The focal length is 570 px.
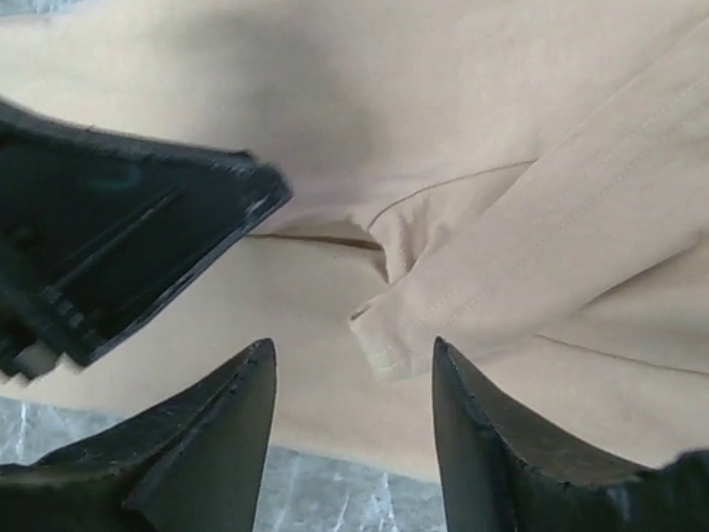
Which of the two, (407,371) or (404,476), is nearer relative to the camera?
(407,371)

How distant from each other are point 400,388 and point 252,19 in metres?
0.177

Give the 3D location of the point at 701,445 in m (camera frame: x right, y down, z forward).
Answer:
(0.125, 0.065, 0.199)

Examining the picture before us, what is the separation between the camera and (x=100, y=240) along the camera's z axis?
0.552ft

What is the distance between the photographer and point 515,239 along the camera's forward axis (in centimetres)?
20.5

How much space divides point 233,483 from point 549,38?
7.19 inches

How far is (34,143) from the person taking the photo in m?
0.155

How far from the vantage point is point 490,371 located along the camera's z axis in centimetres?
23.1

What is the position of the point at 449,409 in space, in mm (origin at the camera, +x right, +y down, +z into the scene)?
(19, 28, 111)

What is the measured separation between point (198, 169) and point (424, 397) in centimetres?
13.4

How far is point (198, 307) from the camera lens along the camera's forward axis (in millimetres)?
297

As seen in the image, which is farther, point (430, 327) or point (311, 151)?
point (311, 151)

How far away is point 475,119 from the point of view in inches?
8.70

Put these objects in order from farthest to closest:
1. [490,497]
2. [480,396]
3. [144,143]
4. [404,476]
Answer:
[404,476] > [144,143] > [480,396] > [490,497]

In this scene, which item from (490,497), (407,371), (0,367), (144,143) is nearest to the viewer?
(490,497)

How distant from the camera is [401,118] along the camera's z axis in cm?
23.4

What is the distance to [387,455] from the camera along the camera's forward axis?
0.836ft

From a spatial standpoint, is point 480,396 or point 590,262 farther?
point 590,262

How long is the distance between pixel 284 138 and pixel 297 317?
0.082 meters

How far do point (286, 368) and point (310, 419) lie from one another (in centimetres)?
2.7

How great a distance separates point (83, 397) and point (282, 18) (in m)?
0.249

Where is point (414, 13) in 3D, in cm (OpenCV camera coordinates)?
(2.4, -9.9, 22.6)

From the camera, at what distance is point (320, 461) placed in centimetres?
27.5
